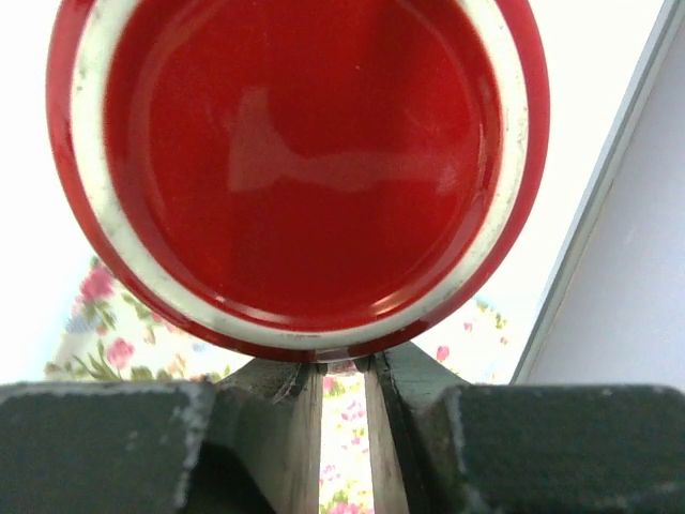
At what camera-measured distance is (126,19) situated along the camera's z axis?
7.1cm

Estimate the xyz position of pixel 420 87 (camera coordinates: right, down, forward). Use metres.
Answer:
(0.014, -0.034, 0.082)

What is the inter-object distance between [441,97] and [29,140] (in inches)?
11.08

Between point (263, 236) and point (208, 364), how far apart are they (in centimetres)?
23.0

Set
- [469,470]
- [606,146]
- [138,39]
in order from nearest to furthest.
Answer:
[469,470]
[138,39]
[606,146]

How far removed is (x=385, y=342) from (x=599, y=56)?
1.132 ft

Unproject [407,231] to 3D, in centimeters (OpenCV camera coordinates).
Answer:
(1.3, -0.6, 9.0)

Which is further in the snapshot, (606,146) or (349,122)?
(606,146)

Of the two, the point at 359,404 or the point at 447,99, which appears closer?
the point at 447,99

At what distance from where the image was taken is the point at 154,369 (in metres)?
0.286

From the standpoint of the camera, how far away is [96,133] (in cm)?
7.6

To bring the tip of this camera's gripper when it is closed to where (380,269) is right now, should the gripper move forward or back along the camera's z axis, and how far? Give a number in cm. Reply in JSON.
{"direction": "back", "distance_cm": 5.8}

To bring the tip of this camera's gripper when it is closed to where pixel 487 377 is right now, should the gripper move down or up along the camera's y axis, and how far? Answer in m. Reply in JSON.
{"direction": "down", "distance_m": 0.075}

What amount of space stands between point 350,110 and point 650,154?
369 mm

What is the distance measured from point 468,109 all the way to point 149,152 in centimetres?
6.4

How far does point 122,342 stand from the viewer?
279 millimetres

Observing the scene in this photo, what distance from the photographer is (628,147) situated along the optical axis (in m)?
0.352

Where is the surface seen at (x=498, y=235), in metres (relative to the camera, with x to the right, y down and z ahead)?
(0.032, -0.005, 0.088)

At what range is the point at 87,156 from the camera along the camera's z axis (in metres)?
0.077

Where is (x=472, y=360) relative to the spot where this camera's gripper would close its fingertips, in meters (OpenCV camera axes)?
(0.100, 0.062, 0.179)

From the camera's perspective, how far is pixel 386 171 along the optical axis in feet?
0.285

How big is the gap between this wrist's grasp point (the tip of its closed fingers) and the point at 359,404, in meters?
0.189

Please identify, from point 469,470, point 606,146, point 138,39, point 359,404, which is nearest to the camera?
point 469,470

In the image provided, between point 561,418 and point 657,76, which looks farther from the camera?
point 657,76

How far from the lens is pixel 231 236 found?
8.9 cm

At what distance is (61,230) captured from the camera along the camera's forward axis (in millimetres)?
267

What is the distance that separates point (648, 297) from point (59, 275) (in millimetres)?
412
